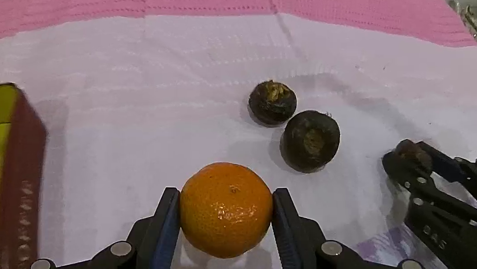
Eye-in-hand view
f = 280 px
Question: need width of the orange at (227,204)
Give it in centimeters. No need to be exact. Format: JSON
Answer: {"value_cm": 4}

Question: How far is the orange at (227,204) from where the picture was taken? Give it in centimeters. No need to be exact. Format: JSON
Answer: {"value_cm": 10}

